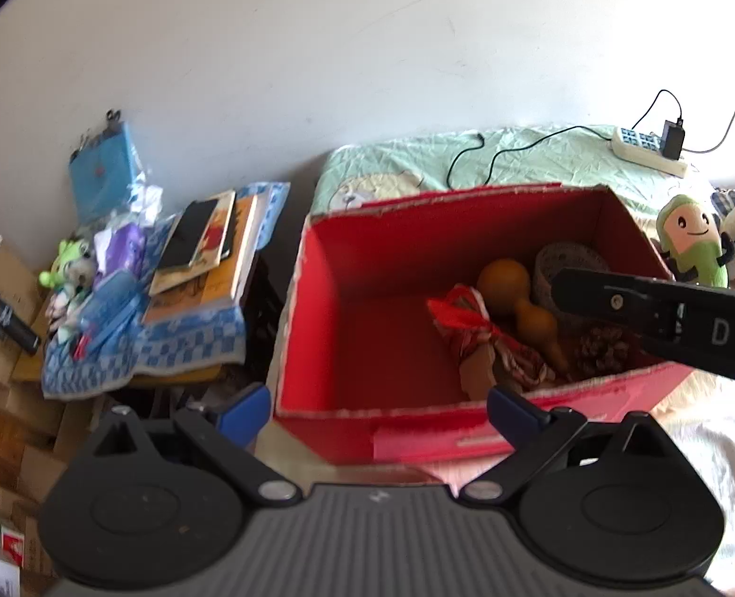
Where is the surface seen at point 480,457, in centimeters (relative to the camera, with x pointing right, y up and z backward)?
(9.4, -13.3, -26.1)

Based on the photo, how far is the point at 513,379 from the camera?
0.869 ft

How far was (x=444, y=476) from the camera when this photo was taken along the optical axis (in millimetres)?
260

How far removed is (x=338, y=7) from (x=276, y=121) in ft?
0.822

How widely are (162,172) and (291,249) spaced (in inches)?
14.20

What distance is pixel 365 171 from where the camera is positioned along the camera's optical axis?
0.547 metres

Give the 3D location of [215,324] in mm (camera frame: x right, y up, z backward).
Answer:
(-213, -36, -455)

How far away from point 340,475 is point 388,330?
0.521 feet

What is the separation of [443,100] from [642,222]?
40.2 centimetres

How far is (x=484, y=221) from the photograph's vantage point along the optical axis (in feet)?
0.989

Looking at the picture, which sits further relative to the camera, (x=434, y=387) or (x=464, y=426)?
(x=434, y=387)

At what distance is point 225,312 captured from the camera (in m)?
0.461

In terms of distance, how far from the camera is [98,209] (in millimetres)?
598

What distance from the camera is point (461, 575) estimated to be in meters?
0.039

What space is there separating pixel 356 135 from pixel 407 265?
15.52 inches

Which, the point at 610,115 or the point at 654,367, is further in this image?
the point at 610,115

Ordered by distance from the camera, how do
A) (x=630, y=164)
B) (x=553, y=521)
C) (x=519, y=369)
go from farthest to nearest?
(x=630, y=164), (x=519, y=369), (x=553, y=521)

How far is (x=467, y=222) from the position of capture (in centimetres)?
30.3

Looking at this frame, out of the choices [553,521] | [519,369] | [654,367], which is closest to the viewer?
[553,521]

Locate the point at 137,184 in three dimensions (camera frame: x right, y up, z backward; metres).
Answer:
(-0.496, 0.246, -0.605)

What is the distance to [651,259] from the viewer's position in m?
0.211

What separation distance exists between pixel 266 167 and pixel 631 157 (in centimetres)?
70.1

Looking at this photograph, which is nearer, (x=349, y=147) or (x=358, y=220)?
(x=358, y=220)
